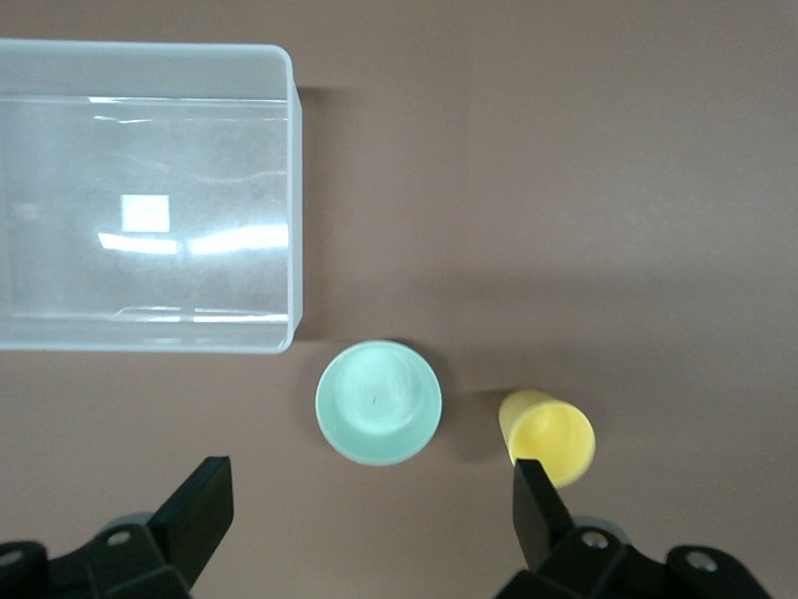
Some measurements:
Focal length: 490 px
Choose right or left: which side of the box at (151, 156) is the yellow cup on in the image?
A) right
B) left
A
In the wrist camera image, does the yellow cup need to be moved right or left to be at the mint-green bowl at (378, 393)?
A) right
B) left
B
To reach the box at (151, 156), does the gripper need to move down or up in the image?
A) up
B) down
A
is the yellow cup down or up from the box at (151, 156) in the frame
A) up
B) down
B
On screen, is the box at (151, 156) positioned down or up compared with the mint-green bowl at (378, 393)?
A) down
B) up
B
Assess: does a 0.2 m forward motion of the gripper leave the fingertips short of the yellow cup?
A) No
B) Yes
B
